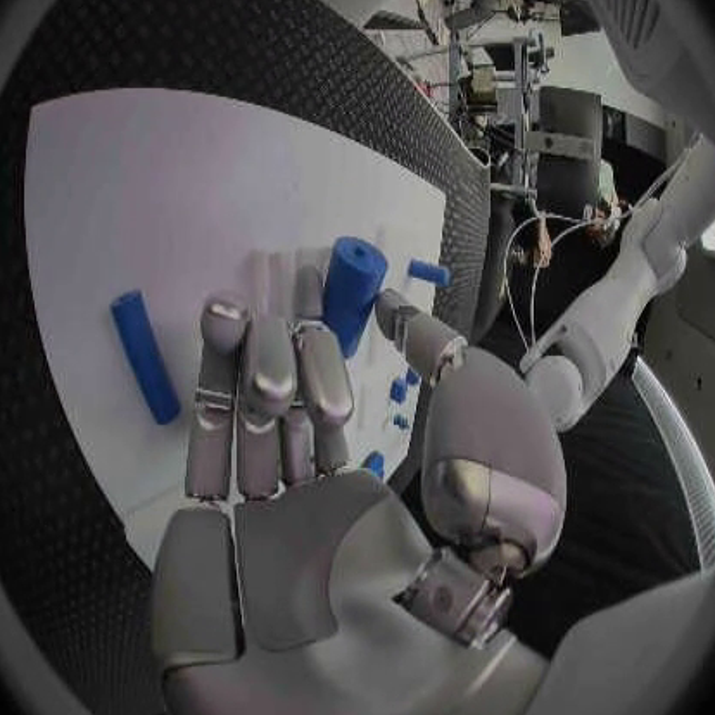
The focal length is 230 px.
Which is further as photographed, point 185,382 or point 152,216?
point 185,382

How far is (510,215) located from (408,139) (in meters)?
1.34

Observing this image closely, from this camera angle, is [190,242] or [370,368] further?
[370,368]

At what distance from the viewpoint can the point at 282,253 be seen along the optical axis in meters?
0.13

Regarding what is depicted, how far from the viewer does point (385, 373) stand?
0.27 meters

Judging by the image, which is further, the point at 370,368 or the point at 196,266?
the point at 370,368

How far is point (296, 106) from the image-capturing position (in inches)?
4.02

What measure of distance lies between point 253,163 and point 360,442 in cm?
24.4

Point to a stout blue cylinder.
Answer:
[351, 291]

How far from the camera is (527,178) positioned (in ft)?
2.77

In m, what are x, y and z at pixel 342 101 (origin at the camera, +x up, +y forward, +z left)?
(0.145, 0.124, 0.010)

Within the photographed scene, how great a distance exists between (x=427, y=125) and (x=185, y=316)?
289 mm

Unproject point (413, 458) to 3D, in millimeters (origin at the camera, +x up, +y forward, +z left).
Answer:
(-190, 517, -131)

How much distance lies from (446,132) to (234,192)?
1.007 ft

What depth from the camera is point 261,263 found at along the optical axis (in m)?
0.12

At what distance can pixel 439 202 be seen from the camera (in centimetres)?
26.9

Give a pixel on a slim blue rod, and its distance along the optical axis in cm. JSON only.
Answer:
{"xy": [144, 354], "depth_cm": 7.2}

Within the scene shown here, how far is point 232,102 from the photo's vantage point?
76 mm

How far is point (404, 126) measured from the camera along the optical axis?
182 mm
